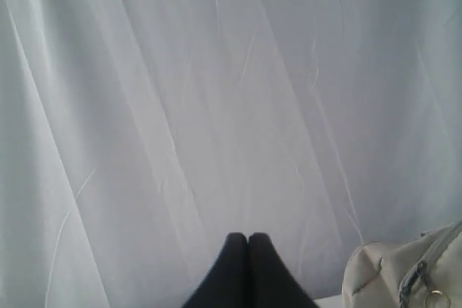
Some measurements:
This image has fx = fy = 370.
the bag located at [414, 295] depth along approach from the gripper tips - 256 millimeters
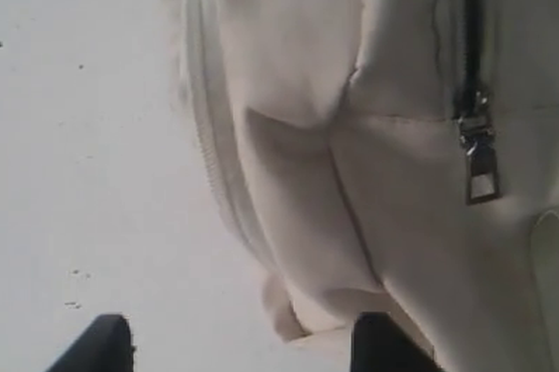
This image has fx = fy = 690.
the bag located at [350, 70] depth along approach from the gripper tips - 133 millimeters
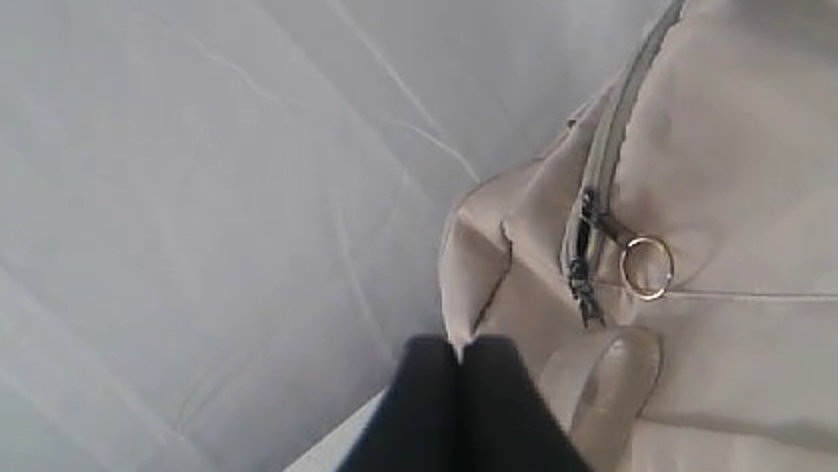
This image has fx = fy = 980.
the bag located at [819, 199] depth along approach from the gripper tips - 298 millimeters
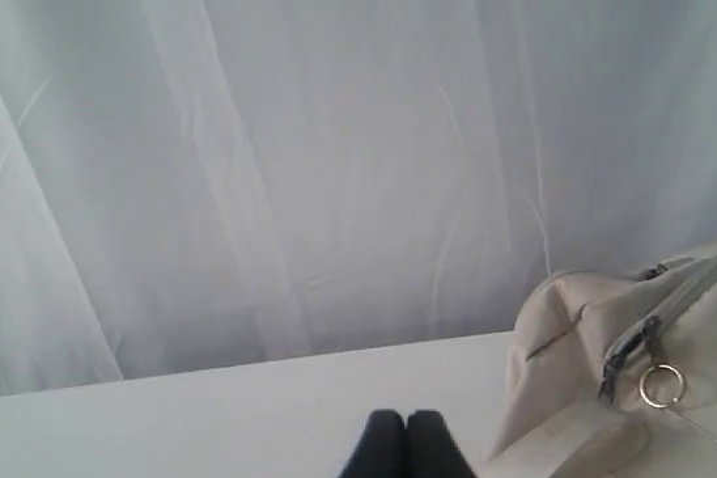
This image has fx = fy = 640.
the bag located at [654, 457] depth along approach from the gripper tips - 238 millimeters
